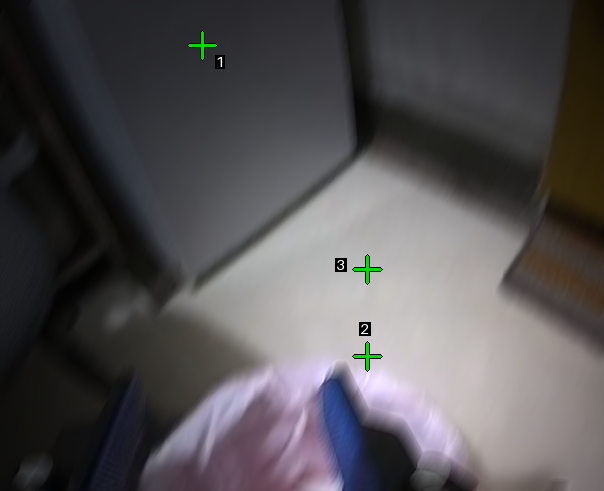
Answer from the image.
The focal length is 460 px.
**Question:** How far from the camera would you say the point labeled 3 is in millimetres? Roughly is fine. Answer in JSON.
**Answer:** {"result_mm": 838}

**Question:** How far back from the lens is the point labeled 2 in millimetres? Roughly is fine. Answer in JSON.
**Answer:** {"result_mm": 715}

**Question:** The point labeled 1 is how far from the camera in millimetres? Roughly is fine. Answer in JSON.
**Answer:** {"result_mm": 619}

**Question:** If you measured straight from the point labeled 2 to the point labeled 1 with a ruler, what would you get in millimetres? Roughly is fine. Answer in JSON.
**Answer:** {"result_mm": 542}

